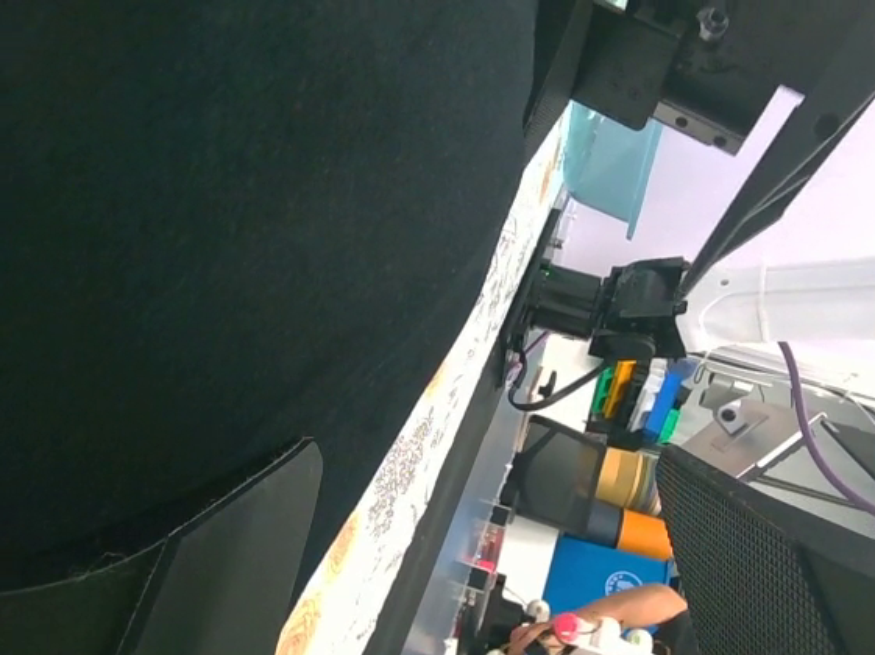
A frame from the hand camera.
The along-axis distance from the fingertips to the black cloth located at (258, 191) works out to 0.018 metres.
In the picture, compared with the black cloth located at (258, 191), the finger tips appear lower.
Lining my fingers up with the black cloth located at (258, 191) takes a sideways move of 0.042 metres left.
